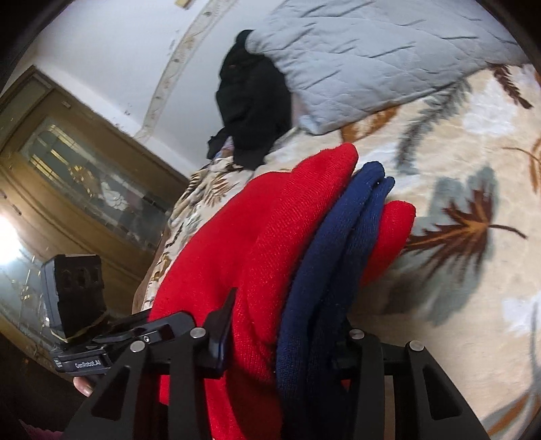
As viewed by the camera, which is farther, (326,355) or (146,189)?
(146,189)

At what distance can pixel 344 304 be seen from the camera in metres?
0.077

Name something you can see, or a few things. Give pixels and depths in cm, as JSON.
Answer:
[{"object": "navy blue knitted layers", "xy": [335, 244], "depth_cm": 8.0}]

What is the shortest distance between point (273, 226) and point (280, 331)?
42 mm

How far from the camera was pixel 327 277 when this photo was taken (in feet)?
0.255

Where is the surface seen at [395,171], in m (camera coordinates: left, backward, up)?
(-0.145, -0.210, 0.080)

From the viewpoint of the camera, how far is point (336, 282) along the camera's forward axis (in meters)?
0.080

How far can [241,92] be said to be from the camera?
48.7cm

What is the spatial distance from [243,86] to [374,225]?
23.86 inches

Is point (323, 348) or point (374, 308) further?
point (374, 308)

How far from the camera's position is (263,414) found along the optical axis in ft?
0.234

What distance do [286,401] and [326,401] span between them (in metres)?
0.016

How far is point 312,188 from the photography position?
9.0cm

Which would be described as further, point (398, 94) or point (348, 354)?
point (398, 94)

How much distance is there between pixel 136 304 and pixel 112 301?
496 millimetres

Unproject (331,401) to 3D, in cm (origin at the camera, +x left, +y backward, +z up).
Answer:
(-2.3, -6.3, -6.6)

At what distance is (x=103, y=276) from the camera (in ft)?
2.952

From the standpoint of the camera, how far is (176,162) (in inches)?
50.01
